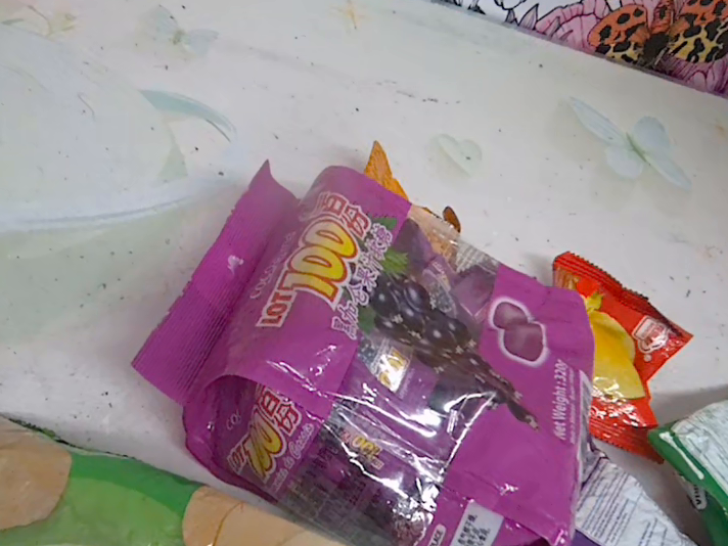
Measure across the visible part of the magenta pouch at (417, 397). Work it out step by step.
Physical size ≈ 16.2 cm
Endpoints: (194, 271), (577, 487)
Size in pixels = √((577 − 194)² + (487 − 271)²) = 440 px
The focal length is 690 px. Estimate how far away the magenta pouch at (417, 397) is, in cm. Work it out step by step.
Depth = focal length × physical size ÷ size in pixels = 690 × 16.2 ÷ 440 = 25.4 cm
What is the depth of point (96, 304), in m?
0.30
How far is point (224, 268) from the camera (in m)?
0.28
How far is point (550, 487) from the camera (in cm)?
24.2
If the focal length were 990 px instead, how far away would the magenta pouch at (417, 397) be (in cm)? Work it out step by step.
Depth = focal length × physical size ÷ size in pixels = 990 × 16.2 ÷ 440 = 36.5 cm
